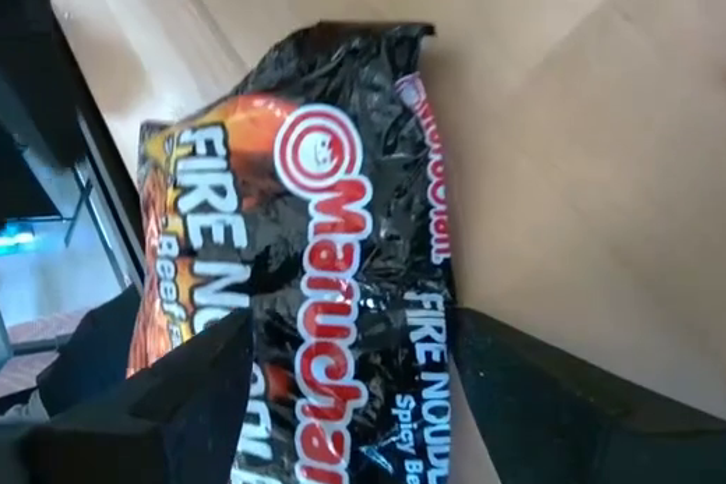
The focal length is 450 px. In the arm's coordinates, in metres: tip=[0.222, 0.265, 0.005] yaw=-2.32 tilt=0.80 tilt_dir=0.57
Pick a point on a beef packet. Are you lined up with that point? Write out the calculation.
Beef packet: pixel (293, 195)
Where the gripper would land if it went straight down: (361, 328)
Gap right in the picture: about -0.010 m
Gap up in the picture: about 0.032 m
Picture right, in the arm's axes = (cos(yaw), sin(yaw)) = (cos(-2.32), sin(-2.32)) = (-0.681, -0.732)
Picture up, in the arm's axes = (-sin(yaw), cos(yaw)) = (0.732, -0.681)
Move = gap right * picture right + gap up * picture up = -0.010 * (-0.681, -0.732) + 0.032 * (0.732, -0.681) = (0.030, -0.014) m
Goal = tip + move = (0.222, 0.265) + (0.030, -0.014) = (0.252, 0.251) m
Length of the move = sqrt(0.030^2 + (-0.014)^2) = 0.033 m
Lined up (within 0.02 m)? 0.033 >= 0.02, so no
